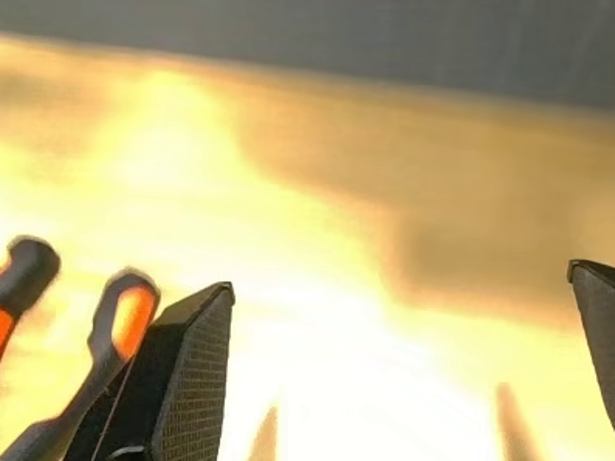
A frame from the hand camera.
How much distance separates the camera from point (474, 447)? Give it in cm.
19.9 centimeters, roughly.
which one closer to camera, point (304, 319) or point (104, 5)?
Point (304, 319), by the look of it.
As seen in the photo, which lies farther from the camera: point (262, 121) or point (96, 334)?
The more distant is point (262, 121).
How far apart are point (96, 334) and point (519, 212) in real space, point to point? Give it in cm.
Straight line: 16.7 centimeters.
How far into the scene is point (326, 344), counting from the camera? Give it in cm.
I'd estimate 22.0 centimeters.
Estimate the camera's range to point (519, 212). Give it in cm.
The depth is 24.3 centimeters.
